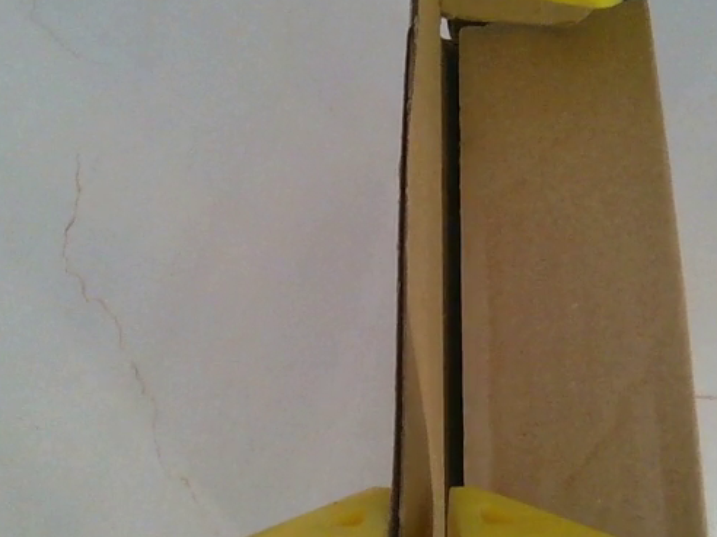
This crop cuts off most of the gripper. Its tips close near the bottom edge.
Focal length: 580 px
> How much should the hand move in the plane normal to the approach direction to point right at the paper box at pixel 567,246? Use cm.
To line the gripper up with the paper box at pixel 567,246 in its own frame, it should move 3.4cm to the right and 2.7cm up.
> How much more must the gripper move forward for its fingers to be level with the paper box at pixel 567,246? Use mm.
Only counting the approach direction, the paper box at pixel 567,246 is forward of the fingertip plane by 56mm.
